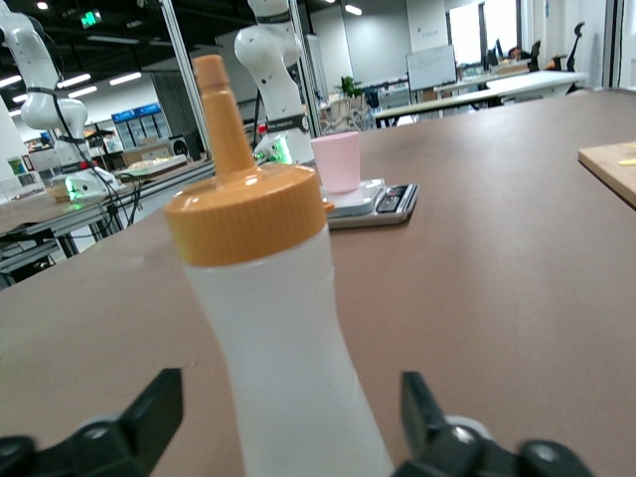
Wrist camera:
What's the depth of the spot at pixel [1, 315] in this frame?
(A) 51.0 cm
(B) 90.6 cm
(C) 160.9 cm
A
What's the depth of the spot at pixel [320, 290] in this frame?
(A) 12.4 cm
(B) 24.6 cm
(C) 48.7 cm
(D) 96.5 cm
A
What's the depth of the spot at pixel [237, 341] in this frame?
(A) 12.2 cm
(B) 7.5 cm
A
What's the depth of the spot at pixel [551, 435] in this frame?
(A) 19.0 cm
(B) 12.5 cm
A
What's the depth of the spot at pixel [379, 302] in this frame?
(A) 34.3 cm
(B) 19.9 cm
A
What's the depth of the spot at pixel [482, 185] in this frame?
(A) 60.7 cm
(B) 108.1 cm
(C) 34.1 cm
A
